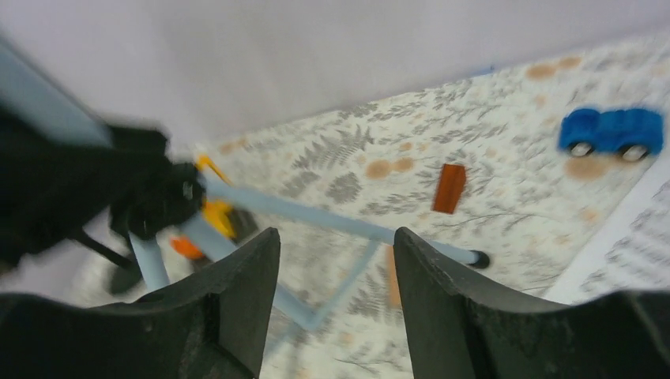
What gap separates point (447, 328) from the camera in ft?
0.25

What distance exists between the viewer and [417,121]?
1.842ft

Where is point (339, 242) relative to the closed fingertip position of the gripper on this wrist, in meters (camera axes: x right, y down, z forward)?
(0.002, 0.049, 0.321)

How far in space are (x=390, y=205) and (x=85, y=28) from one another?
0.63 metres

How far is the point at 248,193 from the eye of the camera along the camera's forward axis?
24.0 cm

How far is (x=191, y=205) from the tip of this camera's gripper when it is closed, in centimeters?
11.5

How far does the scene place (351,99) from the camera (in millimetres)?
661

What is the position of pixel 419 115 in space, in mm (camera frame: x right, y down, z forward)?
(135, -130, 570)

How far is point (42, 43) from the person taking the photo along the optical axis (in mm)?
646

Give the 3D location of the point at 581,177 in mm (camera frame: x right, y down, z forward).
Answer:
(282, -19, 392)

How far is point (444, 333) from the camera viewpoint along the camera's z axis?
7.9 centimetres

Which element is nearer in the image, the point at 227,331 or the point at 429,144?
the point at 227,331

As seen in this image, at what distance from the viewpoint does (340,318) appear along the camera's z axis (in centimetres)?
40.0

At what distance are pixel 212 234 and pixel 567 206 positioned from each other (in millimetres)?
371

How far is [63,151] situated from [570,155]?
0.49 meters

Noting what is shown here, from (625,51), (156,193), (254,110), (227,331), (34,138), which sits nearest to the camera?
(227,331)

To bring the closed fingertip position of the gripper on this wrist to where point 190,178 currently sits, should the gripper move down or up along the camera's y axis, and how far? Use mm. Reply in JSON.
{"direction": "up", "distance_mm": 27}

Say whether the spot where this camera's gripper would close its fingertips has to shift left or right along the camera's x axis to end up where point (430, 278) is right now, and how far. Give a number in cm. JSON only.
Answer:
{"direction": "right", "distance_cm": 2.5}

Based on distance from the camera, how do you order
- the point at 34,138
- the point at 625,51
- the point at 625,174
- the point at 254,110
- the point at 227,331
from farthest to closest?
the point at 254,110, the point at 625,51, the point at 625,174, the point at 34,138, the point at 227,331

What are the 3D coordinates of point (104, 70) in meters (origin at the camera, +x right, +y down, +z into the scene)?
(-0.470, -0.247, 0.681)

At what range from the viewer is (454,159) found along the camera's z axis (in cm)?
48.2

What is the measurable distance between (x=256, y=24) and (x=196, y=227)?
1.510ft

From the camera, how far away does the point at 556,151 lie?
16.77 inches

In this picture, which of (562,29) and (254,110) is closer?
(562,29)

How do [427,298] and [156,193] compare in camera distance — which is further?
[156,193]

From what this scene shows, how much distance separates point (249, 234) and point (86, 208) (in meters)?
0.36

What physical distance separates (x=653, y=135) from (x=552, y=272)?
185 mm
